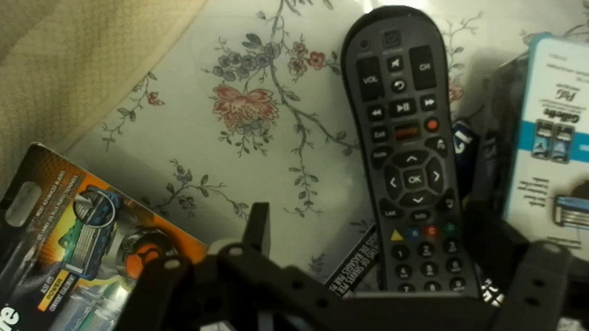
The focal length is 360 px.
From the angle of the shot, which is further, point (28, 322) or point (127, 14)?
point (28, 322)

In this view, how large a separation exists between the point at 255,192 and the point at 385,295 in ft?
0.469

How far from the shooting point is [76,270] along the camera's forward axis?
221 millimetres

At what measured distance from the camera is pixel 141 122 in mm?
221

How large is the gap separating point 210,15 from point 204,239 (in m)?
0.140

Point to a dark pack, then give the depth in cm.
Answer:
[357, 260], 21.7 cm

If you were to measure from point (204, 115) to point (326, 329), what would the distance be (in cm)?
16.9

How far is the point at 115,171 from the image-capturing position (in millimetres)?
231

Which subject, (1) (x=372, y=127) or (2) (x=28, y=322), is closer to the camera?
(1) (x=372, y=127)

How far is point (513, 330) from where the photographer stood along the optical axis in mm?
72

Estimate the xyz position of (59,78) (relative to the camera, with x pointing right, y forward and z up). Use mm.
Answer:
(-127, 198, 47)

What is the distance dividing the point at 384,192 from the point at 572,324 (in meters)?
0.181

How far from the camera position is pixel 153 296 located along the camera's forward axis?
0.094m

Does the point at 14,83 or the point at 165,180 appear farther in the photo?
the point at 165,180

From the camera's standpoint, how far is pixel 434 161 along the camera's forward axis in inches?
7.06

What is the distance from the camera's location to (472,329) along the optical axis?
0.273ft

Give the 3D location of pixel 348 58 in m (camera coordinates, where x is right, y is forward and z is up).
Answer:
(0.027, 0.178, 0.053)

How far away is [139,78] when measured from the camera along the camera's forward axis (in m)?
0.214
